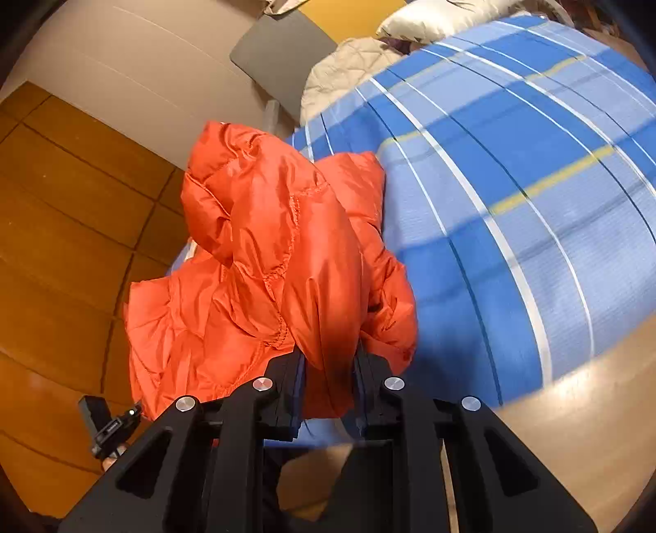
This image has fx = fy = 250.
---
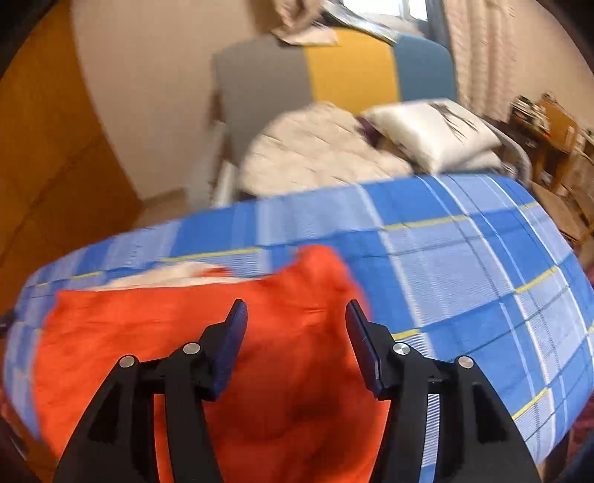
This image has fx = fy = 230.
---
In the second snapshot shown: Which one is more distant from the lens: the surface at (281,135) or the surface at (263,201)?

the surface at (281,135)

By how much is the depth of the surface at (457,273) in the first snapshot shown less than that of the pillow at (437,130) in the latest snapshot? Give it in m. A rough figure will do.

0.40 metres

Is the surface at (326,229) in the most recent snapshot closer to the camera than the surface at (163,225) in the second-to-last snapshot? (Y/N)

Y

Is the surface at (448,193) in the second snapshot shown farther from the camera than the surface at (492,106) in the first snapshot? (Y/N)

Y

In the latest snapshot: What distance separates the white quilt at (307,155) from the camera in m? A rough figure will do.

0.72 metres

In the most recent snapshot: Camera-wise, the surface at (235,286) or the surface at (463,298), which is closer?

the surface at (235,286)

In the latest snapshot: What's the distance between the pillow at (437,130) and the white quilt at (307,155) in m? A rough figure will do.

0.46 metres

